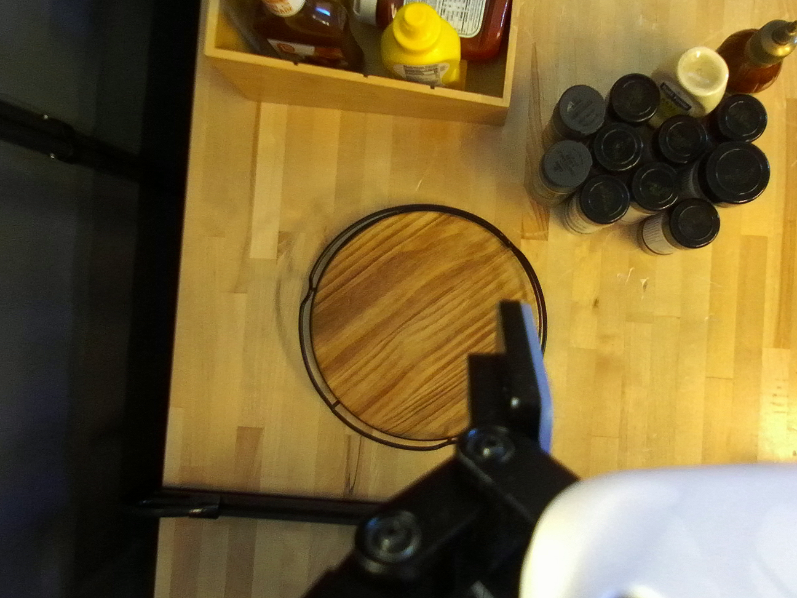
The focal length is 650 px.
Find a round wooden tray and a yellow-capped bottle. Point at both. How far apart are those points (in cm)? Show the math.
Round wooden tray: at (417, 271), depth ≈ 64.8 cm
Yellow-capped bottle: at (421, 40), depth ≈ 55.0 cm
Difference in the image plane ≈ 19.6 cm
Depth difference = 64.8 − 55.0 = 9.8 cm
Straight-line distance = √(difference in the image plane² + depth difference²) = √(19.6² + 9.8²) = 21.9 cm
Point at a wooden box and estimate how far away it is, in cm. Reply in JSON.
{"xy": [273, 80], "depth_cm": 60.6}
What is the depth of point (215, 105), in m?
0.682
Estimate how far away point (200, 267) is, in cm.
67.8
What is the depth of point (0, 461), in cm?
64.3
